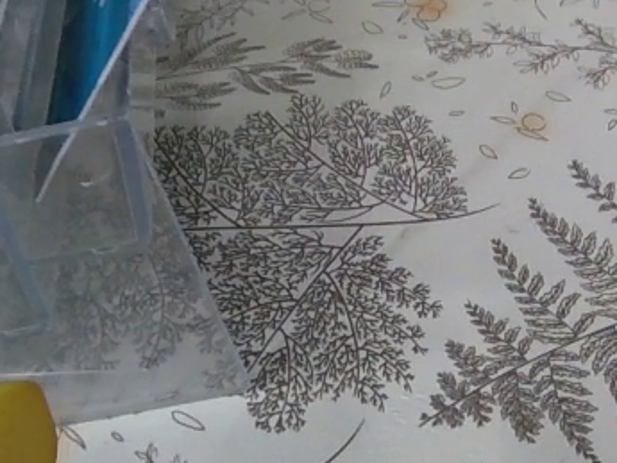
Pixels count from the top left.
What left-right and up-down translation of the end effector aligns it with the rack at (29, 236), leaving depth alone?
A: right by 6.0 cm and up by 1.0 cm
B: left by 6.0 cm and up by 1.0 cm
B

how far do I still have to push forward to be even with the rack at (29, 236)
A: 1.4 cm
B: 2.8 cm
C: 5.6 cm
B

